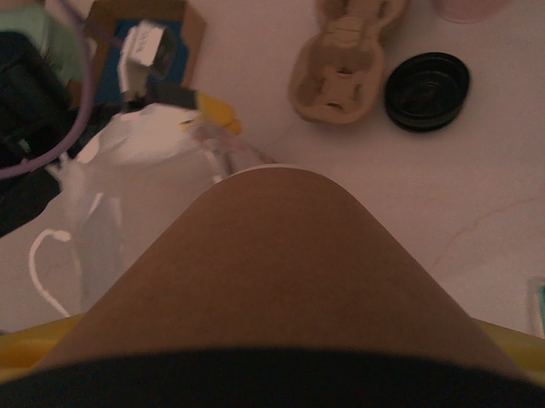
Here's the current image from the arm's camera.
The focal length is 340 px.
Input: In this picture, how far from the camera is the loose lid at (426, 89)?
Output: About 0.393 m
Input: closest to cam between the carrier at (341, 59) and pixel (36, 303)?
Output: The carrier at (341, 59)
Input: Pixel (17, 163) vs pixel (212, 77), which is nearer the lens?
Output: Pixel (17, 163)
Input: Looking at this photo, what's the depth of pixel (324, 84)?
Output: About 0.430 m
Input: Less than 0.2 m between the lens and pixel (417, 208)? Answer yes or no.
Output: No
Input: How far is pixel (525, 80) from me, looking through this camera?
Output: About 0.382 m
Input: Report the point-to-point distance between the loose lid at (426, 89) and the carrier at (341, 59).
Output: About 0.108 m
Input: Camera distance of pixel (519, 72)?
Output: About 0.385 m
